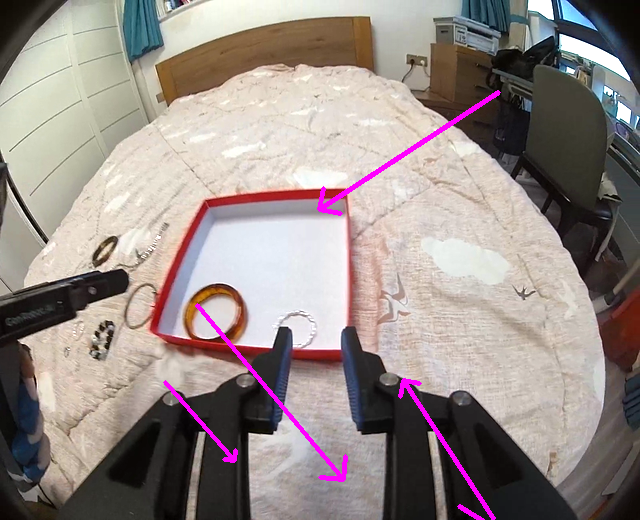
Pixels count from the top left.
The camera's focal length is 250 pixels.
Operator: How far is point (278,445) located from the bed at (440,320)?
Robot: 18.3 cm.
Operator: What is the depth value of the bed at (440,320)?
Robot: 21.1 cm.
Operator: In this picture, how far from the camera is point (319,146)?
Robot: 49.4 cm.
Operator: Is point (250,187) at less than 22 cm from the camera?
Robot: No.
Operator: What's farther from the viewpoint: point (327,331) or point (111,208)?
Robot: Point (111,208).
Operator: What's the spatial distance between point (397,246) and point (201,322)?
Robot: 23.9 cm.
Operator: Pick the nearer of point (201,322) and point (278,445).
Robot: Point (278,445).
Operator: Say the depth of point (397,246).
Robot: 27.1 cm.
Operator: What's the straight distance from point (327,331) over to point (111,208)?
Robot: 64.0 cm.
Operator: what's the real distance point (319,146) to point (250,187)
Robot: 20.4 cm.
